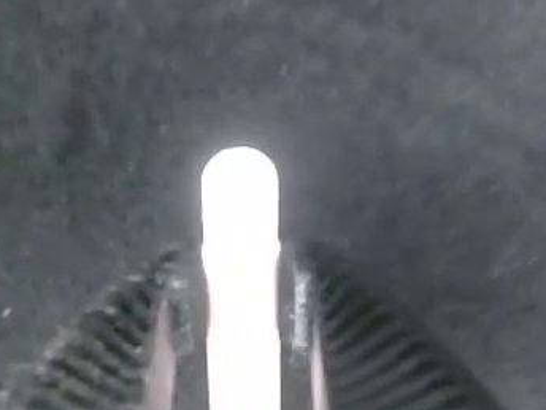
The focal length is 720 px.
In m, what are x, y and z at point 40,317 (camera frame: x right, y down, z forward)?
(-0.041, 0.020, 0.131)

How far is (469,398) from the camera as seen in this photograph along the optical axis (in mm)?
93

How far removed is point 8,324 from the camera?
0.13 m

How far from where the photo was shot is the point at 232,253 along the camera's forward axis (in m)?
0.12

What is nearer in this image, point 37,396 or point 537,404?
point 37,396

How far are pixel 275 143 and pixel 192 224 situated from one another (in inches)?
0.77

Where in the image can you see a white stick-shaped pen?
(242,302)

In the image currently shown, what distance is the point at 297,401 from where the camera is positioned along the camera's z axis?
136mm

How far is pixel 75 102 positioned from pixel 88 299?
0.04 metres

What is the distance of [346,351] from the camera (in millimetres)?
102

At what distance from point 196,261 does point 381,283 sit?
1.27 inches

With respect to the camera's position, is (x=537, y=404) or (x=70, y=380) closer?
(x=70, y=380)

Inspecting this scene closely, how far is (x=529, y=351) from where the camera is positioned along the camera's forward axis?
13.0 cm

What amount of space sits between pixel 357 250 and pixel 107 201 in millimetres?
43

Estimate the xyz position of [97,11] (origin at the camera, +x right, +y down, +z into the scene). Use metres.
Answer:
(-0.026, -0.028, 0.105)

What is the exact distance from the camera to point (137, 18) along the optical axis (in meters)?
0.10

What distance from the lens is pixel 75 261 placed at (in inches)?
4.92
